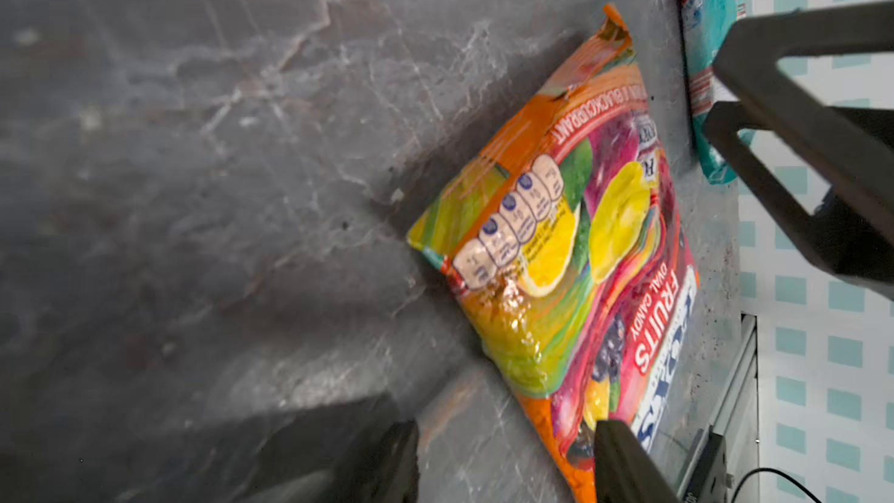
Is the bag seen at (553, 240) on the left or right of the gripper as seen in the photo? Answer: Right.
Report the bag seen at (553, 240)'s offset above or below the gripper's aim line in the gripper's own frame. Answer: Up 1.4 in.
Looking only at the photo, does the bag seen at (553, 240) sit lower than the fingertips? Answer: No.
